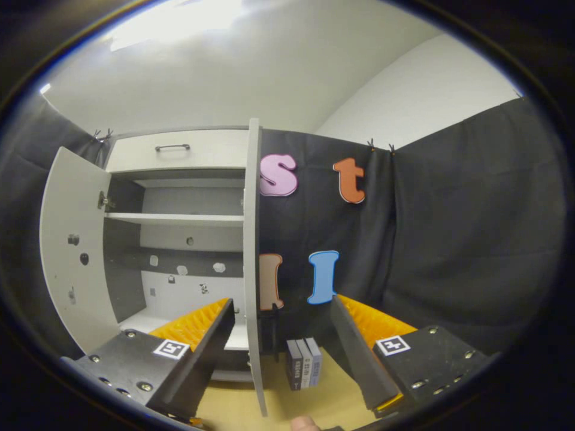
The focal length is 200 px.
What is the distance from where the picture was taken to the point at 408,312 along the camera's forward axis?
65.7 cm

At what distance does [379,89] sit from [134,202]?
2.079 m

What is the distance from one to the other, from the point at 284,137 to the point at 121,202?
808 millimetres

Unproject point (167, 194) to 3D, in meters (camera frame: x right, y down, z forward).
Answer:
(-0.505, -0.102, 0.679)

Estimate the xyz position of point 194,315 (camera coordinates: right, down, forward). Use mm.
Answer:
(-66, 81, 105)

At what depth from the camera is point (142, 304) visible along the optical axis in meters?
0.549

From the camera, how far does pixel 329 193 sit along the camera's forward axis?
2.825 ft

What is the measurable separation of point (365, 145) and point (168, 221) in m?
1.077

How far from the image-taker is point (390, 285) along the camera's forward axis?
81.8 cm

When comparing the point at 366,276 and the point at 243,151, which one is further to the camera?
the point at 366,276

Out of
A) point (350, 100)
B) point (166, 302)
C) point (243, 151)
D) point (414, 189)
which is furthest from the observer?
point (350, 100)

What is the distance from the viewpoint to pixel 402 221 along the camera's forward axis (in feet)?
2.789

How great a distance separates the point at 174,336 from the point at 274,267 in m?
0.719

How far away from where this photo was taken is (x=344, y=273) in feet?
2.735

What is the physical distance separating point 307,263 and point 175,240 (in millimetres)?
577

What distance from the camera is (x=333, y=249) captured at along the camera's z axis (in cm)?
83.2

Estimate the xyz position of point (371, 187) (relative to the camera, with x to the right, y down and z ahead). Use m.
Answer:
(0.437, -0.164, 0.904)

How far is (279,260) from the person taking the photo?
78.0 cm

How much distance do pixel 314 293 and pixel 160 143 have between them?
0.902 metres

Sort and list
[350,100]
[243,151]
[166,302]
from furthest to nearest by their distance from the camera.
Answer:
[350,100] → [166,302] → [243,151]

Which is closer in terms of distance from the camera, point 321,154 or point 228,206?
point 228,206

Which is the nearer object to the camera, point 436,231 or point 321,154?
point 436,231

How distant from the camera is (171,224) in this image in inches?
23.61
